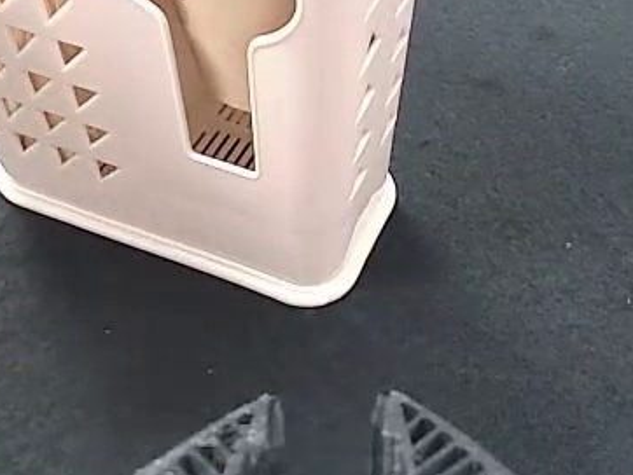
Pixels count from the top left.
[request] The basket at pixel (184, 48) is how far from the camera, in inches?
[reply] Approximately 9.0 in
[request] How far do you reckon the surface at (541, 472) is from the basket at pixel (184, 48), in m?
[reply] Approximately 0.160 m
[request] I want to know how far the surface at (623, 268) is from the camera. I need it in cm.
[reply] Approximately 27.9 cm
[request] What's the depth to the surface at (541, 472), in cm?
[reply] Approximately 22.7 cm
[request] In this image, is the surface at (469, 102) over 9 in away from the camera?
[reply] Yep
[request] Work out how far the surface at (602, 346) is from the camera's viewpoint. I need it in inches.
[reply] Approximately 10.1 in
